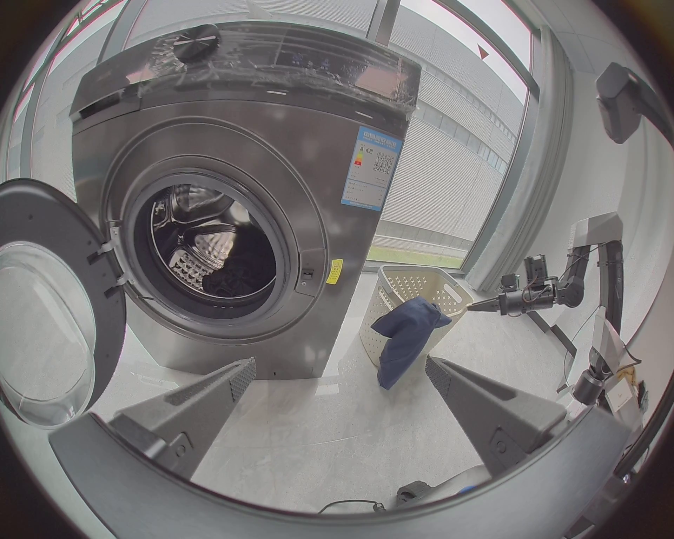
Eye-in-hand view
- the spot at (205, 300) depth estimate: 14.9 in
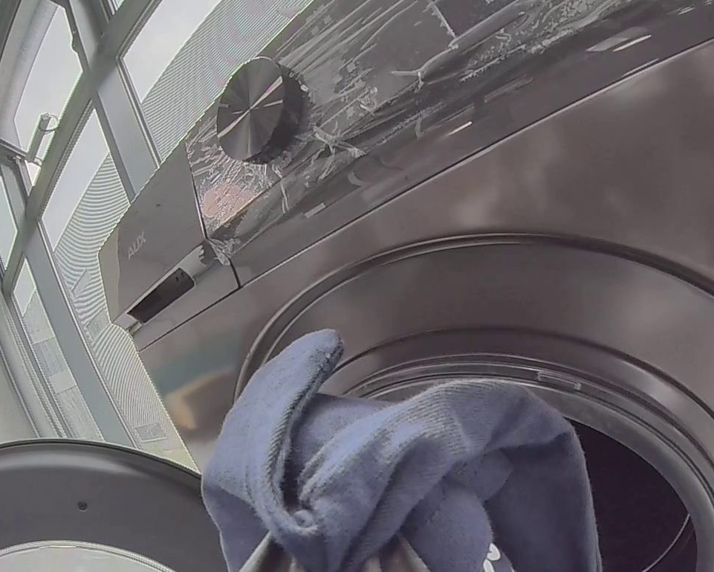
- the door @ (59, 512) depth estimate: 9.0 in
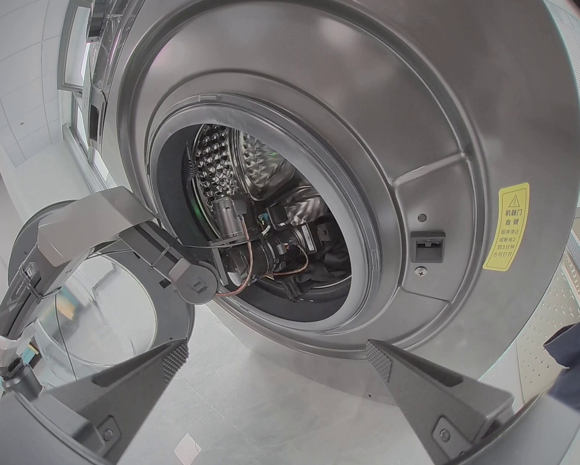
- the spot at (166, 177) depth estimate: 9.2 in
